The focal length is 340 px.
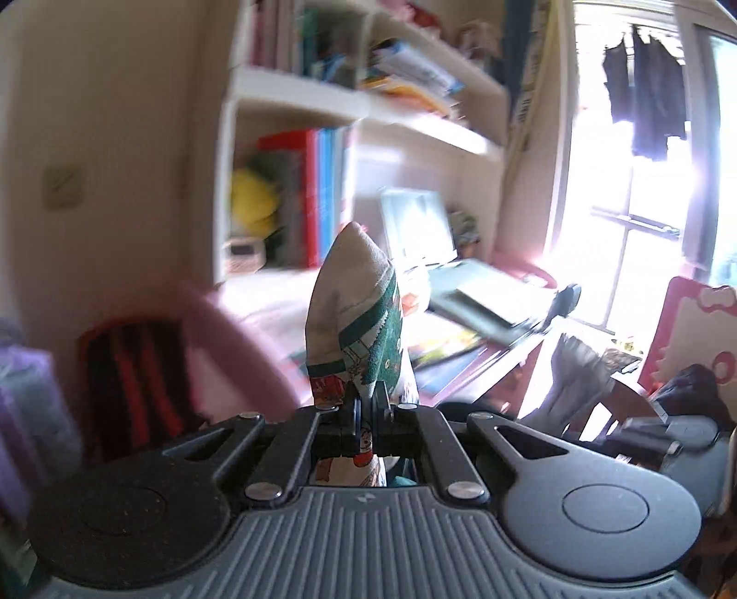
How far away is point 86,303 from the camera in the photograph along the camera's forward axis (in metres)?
0.553

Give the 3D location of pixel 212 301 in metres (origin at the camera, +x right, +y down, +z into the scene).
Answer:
(-0.258, -0.009, 0.546)

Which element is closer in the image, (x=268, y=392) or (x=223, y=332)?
(x=268, y=392)

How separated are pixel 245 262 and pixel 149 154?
0.334m

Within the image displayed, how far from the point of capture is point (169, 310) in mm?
689

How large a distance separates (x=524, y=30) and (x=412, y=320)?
1316 millimetres

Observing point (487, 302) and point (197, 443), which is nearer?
point (197, 443)

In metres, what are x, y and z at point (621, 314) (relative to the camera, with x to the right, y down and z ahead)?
(2.195, 0.070, 2.344)

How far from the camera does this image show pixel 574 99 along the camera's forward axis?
107.8 cm

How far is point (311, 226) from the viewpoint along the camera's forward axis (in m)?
0.664

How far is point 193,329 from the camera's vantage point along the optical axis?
688 millimetres

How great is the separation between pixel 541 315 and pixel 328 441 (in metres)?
0.853

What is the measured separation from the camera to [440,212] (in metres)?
1.113

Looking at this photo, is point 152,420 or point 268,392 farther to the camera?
point 152,420

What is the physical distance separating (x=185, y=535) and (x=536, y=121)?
5.081 ft

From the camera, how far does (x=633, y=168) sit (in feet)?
6.544

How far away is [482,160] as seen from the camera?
126.8 centimetres
